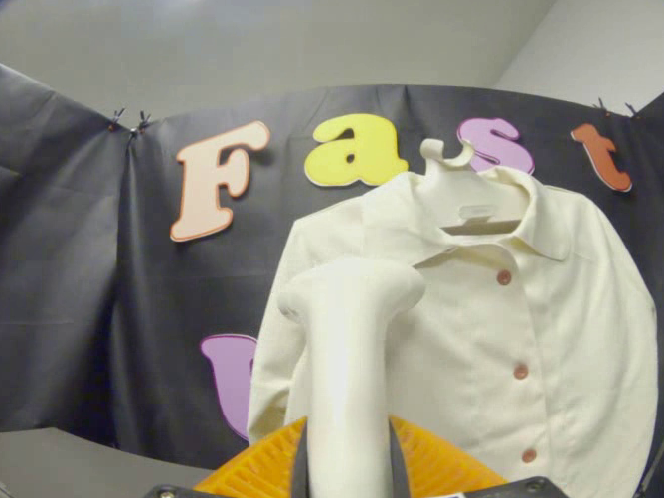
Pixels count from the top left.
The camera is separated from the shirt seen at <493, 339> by 9 inches.
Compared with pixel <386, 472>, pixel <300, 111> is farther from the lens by 29 inches.
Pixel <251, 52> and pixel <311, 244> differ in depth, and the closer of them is pixel <311, 244>.
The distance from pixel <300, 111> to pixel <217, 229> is 17 inches.
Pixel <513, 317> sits 10 inches from the camera.
